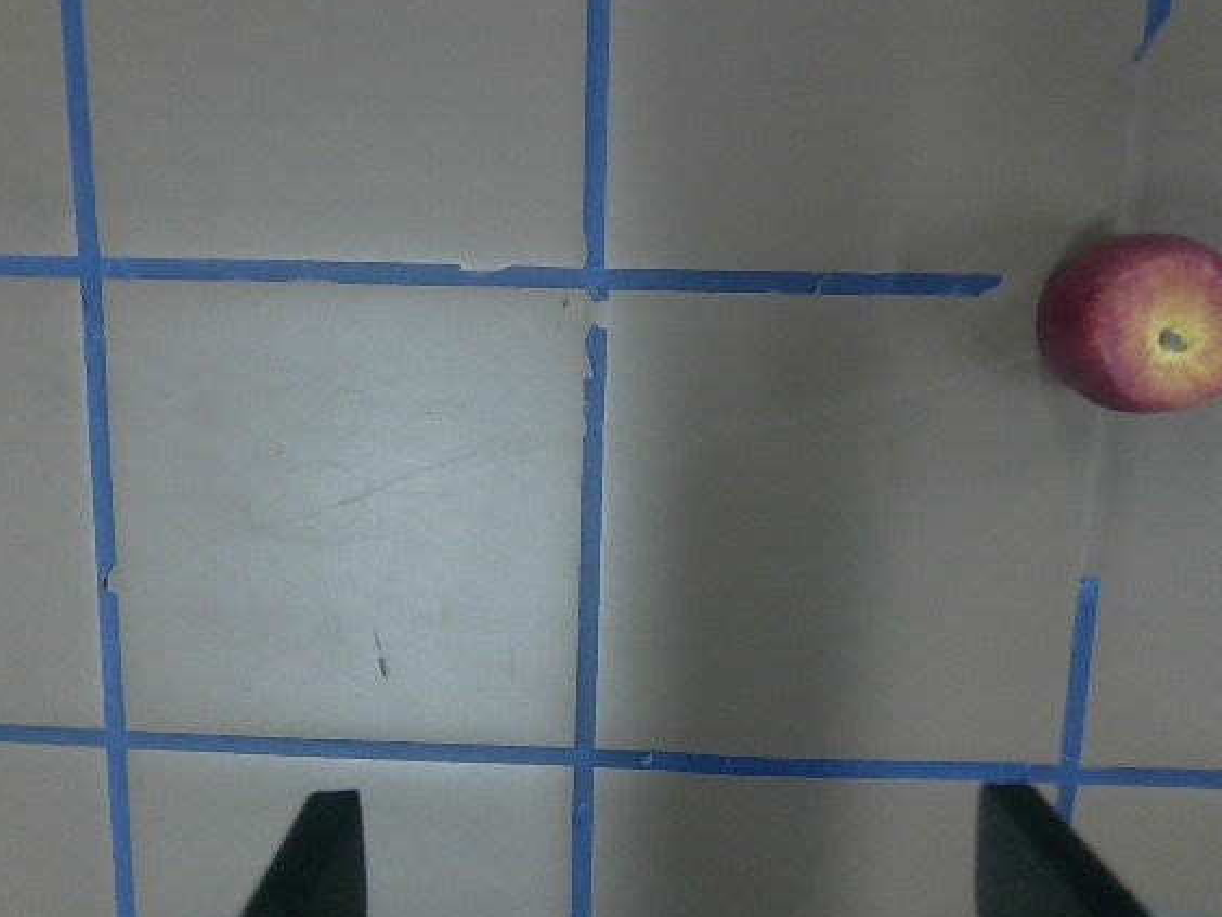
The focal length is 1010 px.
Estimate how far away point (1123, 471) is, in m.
0.47
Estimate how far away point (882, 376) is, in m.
0.47
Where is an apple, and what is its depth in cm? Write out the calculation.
Position in the image: (1147, 317)
Opposite edges: (1146, 235), (1146, 410)
Apparent size = 410 - 235 = 175 px
Real size ≈ 7.3 cm
Depth = focal length * real size / apparent size = 1010 * 7.3 / 175 = 42.1 cm
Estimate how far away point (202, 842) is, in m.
0.53
